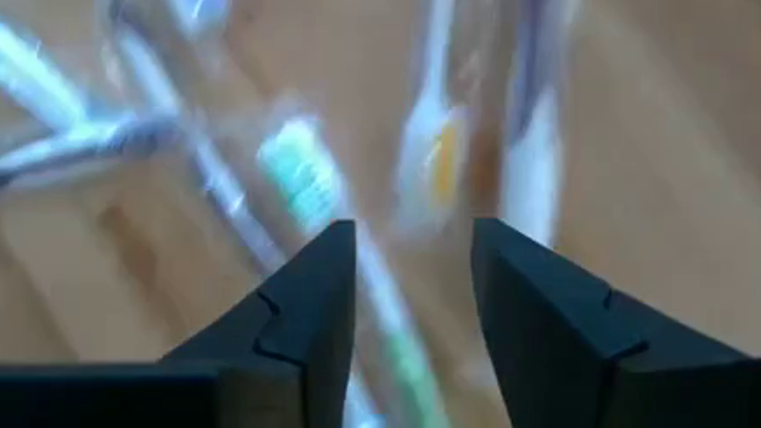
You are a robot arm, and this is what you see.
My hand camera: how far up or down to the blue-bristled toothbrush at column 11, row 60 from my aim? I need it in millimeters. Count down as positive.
-14
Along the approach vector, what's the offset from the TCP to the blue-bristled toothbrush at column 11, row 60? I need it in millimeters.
91
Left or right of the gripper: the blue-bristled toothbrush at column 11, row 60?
left
